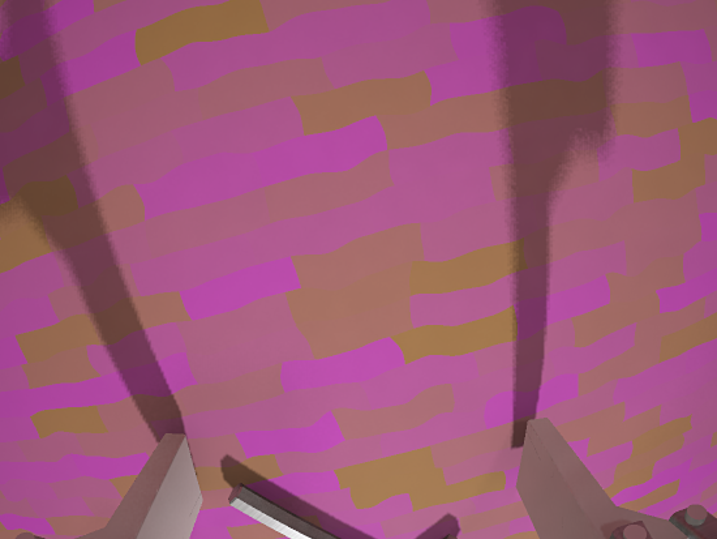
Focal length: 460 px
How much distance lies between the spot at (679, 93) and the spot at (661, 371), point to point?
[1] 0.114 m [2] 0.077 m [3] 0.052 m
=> 2
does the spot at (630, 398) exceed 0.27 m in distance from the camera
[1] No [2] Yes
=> 1
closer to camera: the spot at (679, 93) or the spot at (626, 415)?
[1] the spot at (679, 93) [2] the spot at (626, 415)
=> 1
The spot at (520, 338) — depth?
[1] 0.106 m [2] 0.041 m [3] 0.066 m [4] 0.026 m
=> 1
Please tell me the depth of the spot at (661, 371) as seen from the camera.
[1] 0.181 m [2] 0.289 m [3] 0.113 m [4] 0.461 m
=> 3
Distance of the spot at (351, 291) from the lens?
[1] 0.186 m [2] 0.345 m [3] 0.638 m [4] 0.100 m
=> 4
